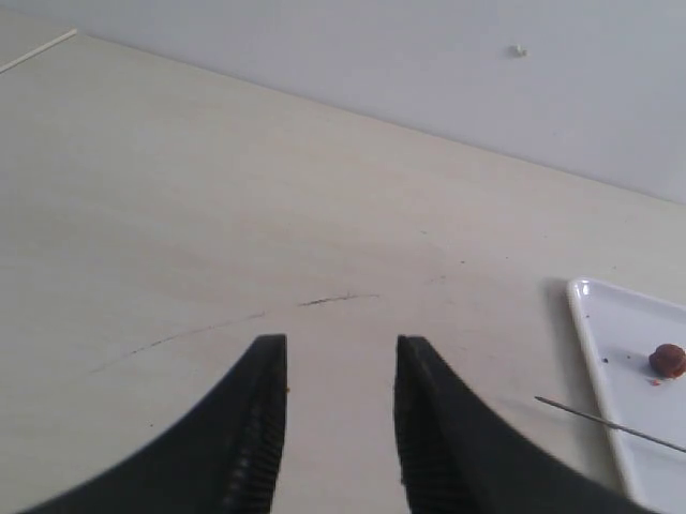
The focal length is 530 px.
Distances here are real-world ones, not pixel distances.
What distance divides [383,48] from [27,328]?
0.48 meters

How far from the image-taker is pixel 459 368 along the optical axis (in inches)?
14.38

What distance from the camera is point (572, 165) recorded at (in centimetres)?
68.8

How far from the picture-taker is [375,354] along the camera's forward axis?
1.168ft

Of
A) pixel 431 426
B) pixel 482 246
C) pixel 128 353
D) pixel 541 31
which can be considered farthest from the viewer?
pixel 541 31

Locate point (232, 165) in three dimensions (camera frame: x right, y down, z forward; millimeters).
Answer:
(-103, -64, 500)

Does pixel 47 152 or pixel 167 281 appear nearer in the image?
pixel 167 281

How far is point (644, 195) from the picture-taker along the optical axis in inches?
27.36

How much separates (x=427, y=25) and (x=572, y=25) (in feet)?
0.52

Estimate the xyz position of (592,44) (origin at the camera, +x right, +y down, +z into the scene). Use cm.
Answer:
(28.1, -21.1, 59.6)

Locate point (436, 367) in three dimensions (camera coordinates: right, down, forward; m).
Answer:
(0.018, 0.025, 0.100)

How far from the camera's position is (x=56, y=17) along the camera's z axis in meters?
0.65

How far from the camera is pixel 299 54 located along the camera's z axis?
64.3 centimetres

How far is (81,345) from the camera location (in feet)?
1.00

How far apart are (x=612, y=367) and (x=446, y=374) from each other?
14.43 inches

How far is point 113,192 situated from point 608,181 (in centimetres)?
59.8

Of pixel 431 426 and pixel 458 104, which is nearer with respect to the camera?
pixel 431 426

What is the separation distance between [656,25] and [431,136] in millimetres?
267

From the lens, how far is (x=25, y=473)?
0.803 ft

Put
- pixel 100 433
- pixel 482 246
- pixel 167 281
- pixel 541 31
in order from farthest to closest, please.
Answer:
pixel 541 31 > pixel 482 246 > pixel 167 281 > pixel 100 433

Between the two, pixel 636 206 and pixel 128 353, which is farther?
pixel 636 206

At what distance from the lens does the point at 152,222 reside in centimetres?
40.6

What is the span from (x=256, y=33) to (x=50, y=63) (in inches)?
8.90
